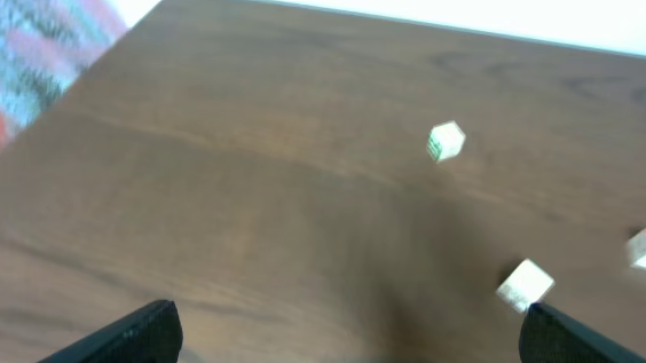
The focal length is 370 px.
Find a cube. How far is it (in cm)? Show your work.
Location: (444, 143)
Endpoints: (427, 147), (464, 134)
Span in the image = √((464 − 427)² + (147 − 134)²) = 39 px
True span ≈ 4.6 cm
Distance = focal length × true span ÷ span in the image = 370 × 4.6 ÷ 39 = 43.6 cm
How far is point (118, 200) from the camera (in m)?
0.430
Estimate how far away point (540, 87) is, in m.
0.531
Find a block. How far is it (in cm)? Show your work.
Location: (529, 282)
Endpoints: (510, 304), (541, 269)
Span in the image = √((541 − 510)² + (304 − 269)²) = 47 px
True span ≈ 4.5 cm
Distance = focal length × true span ÷ span in the image = 370 × 4.5 ÷ 47 = 35.4 cm
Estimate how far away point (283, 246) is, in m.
0.395
